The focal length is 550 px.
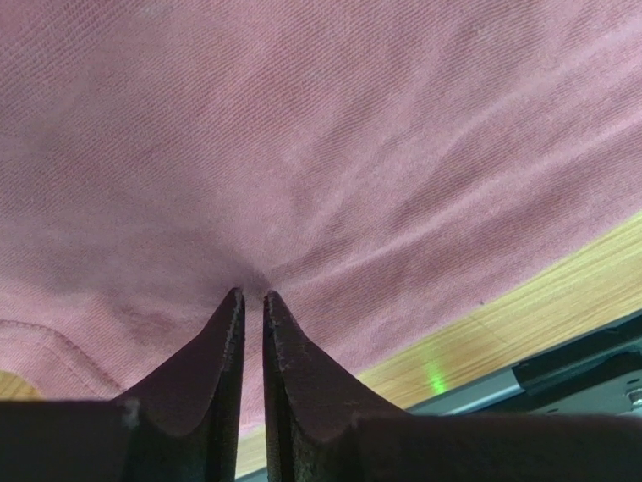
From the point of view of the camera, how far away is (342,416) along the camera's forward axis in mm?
71

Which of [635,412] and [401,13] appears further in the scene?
[635,412]

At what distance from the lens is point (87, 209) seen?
4.13 inches

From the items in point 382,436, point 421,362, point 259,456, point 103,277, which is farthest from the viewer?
point 259,456

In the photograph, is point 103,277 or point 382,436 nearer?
point 382,436

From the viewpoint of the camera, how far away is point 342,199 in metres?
0.124

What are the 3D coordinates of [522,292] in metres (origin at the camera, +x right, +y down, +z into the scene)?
(0.068, 0.018, 0.197)

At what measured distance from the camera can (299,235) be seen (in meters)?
0.131

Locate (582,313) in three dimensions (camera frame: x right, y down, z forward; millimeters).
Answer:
(101, 28, 227)

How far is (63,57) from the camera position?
77mm

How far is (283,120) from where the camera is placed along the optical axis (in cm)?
10.0

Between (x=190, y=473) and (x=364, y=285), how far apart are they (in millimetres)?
112

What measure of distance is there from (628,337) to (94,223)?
24.2 cm

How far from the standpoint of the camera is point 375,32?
90 millimetres

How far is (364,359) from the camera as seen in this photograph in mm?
177

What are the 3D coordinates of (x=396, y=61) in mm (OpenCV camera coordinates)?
(13, -31, 96)

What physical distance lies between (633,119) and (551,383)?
19.4 cm

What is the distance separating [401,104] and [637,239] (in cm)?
11.9

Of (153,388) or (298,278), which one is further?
(298,278)

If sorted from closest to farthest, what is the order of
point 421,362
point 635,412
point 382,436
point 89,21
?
point 382,436 < point 89,21 < point 421,362 < point 635,412

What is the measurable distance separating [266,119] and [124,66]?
0.027 m

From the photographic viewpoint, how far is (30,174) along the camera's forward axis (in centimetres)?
9.3

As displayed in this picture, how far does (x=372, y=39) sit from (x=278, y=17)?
17 mm
